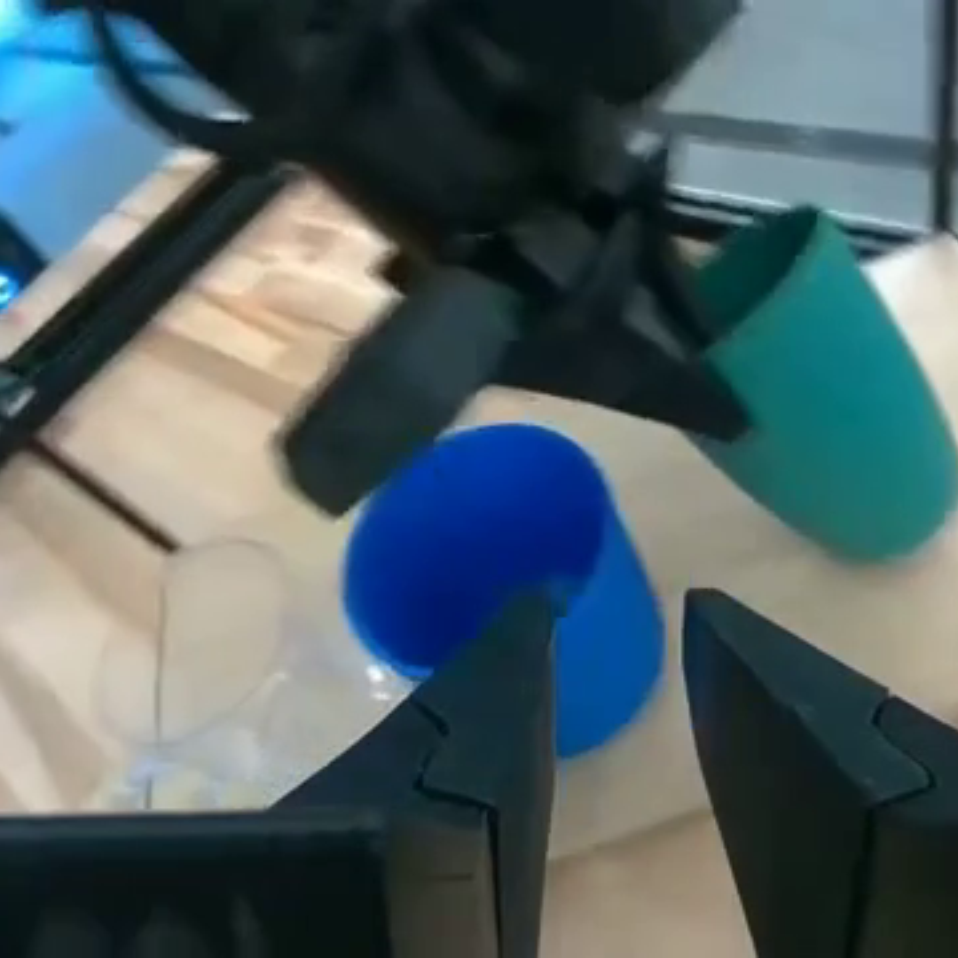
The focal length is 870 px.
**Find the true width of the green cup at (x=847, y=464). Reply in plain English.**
It measures about 0.069 m.

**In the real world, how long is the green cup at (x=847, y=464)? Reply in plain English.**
Somewhere around 0.119 m.

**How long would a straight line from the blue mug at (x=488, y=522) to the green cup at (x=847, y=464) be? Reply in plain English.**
0.120 m

